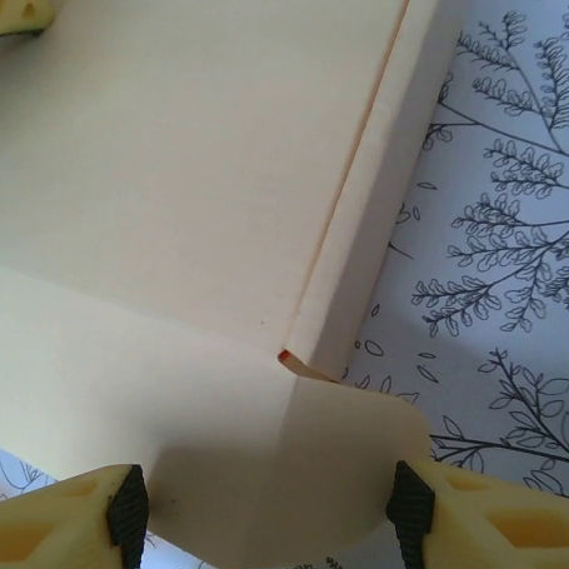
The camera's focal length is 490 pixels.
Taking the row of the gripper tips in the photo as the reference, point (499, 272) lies above it.
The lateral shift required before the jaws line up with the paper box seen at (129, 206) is 0.03 meters left.
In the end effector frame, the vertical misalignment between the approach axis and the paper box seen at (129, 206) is 0.05 meters up.
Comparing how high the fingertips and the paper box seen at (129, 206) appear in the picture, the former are lower.
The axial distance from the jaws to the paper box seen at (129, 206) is 0.03 meters.
